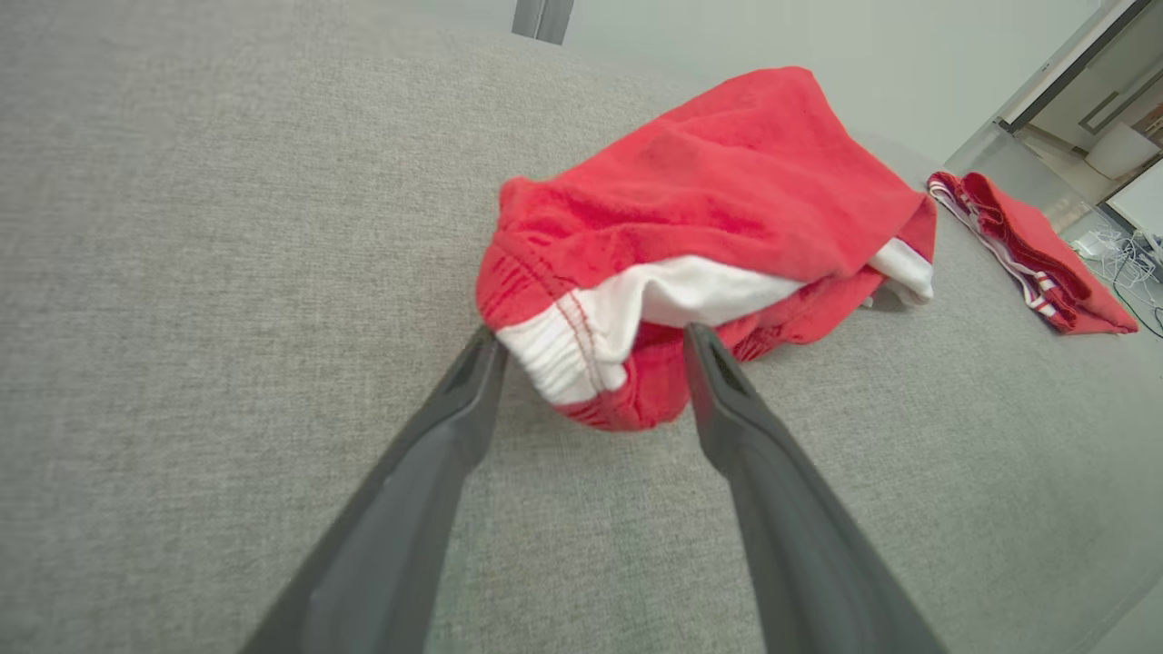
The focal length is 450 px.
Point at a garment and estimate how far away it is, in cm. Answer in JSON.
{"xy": [732, 223], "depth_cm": 14.1}
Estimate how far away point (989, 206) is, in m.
0.38
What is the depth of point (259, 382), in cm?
12.4
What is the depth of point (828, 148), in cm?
23.1
